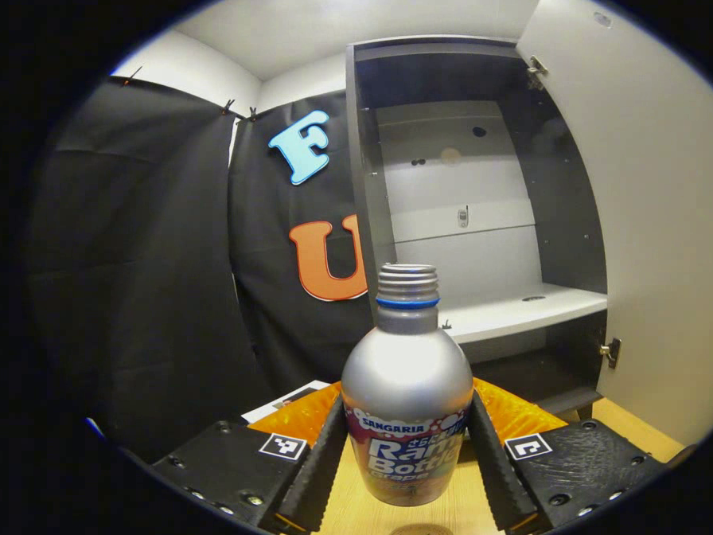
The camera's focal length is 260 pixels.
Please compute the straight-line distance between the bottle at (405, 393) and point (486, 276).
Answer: Around 511 mm, point to point.
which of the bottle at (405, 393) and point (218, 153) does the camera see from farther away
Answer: My answer is point (218, 153).
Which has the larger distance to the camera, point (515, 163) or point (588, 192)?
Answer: Point (515, 163) sits farther back.
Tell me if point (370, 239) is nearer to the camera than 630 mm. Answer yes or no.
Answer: yes
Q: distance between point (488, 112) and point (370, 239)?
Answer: approx 600 mm
